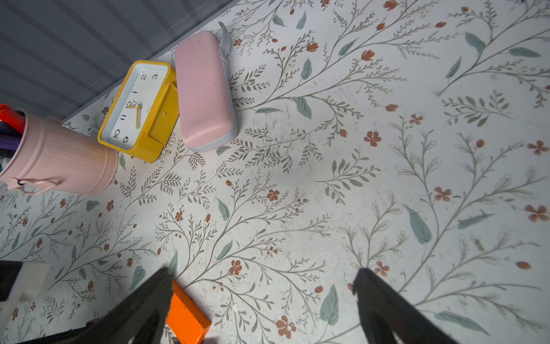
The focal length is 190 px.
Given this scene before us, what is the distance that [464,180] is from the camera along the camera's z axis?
0.598 feet

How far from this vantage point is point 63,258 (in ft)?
1.051

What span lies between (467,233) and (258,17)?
38.1cm

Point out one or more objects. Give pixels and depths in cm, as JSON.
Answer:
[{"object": "orange bar", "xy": [188, 319], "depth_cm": 21.5}]

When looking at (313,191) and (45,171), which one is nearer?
(313,191)

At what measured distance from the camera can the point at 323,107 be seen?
0.247m

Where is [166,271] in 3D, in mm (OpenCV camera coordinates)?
(-47, 45, 90)

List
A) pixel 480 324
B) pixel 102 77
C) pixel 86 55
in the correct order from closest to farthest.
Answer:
1. pixel 480 324
2. pixel 86 55
3. pixel 102 77

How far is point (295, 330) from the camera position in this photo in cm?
19.3

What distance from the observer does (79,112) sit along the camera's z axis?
42.4cm

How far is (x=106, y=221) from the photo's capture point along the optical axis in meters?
0.312

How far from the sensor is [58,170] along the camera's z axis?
266mm

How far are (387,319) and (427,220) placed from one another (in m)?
0.154

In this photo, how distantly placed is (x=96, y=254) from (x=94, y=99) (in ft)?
1.133

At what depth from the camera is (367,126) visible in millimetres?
223

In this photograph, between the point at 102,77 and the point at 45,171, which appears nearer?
the point at 45,171

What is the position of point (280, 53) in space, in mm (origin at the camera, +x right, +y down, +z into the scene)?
(22, -163, 291)

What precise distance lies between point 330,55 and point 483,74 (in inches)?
6.36
